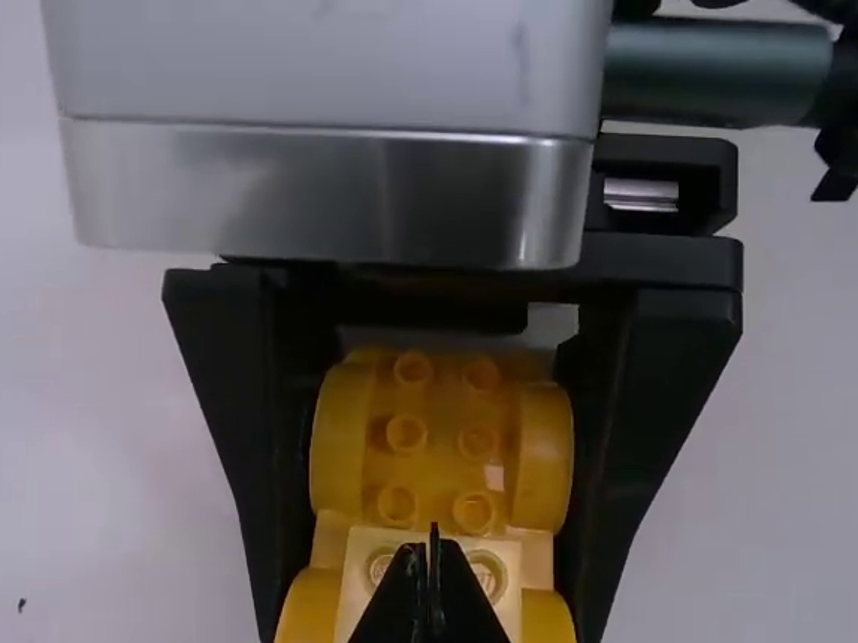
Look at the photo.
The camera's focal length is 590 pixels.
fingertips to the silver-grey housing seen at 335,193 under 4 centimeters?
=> Nope.
